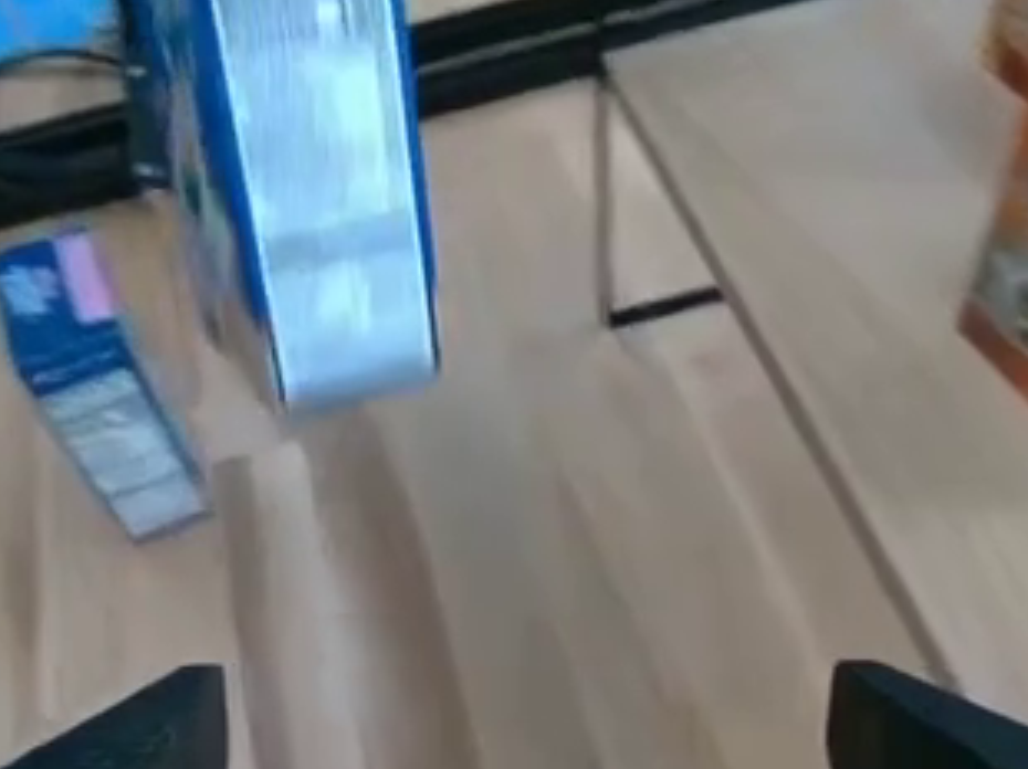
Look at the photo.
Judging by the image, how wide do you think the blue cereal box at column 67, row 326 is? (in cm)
4.3 cm
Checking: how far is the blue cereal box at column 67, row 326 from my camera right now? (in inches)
16.1 in
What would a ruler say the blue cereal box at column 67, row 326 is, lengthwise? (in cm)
13.6 cm
